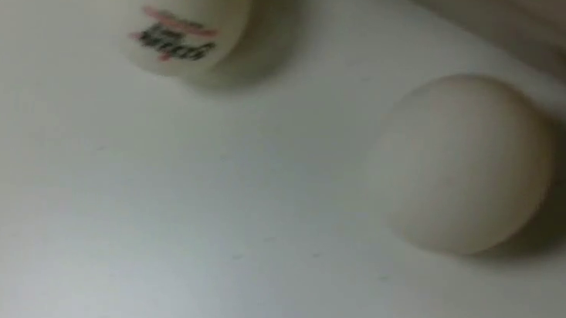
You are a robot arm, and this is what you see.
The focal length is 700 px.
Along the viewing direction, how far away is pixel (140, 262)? Around 19.2cm.
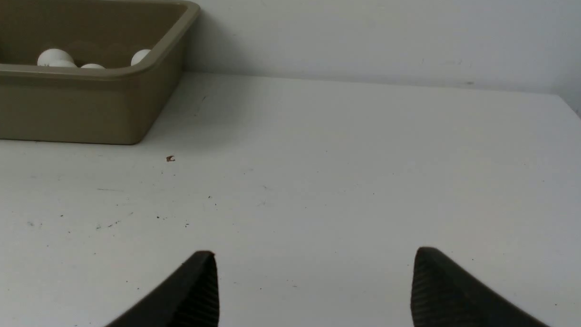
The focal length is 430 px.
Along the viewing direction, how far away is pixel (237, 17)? Around 55.4cm.
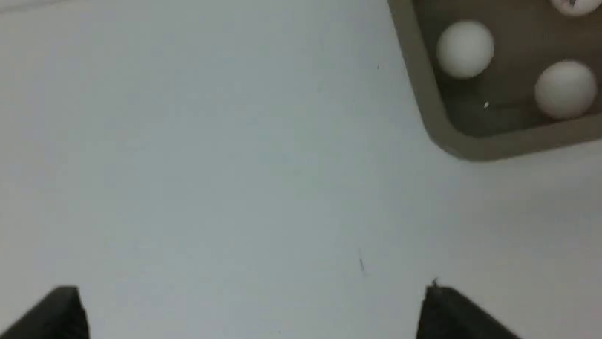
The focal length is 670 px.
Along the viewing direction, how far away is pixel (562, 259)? Around 48.1cm.
